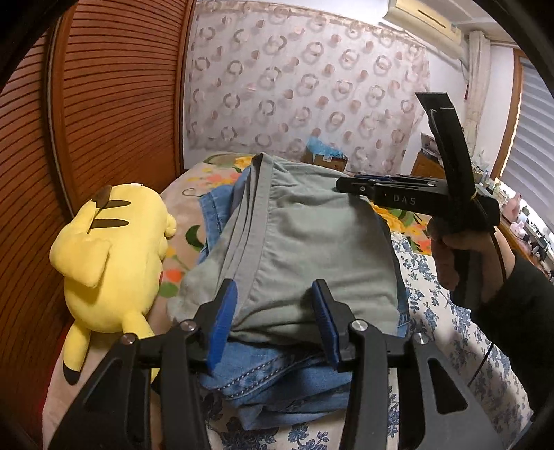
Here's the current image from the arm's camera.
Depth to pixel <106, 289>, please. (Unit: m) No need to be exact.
0.3
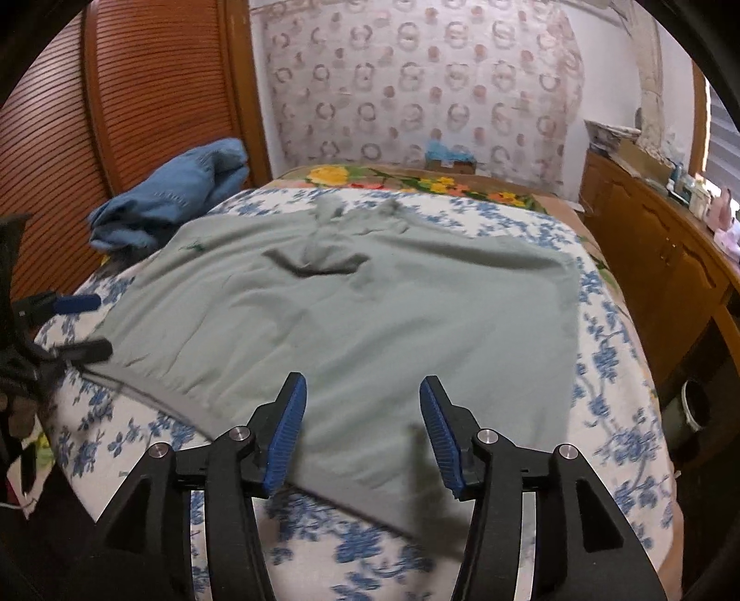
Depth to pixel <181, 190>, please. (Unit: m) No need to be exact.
0.3
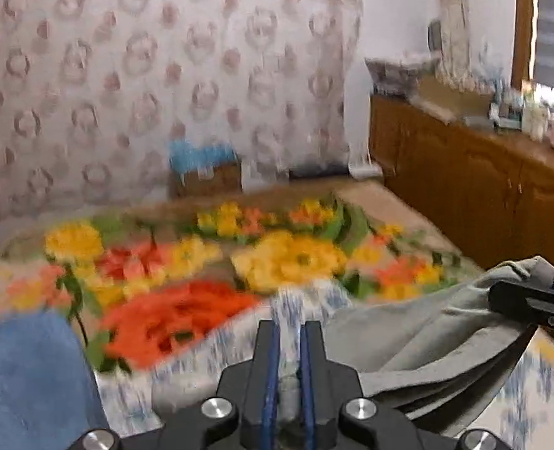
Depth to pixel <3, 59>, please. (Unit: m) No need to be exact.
1.4
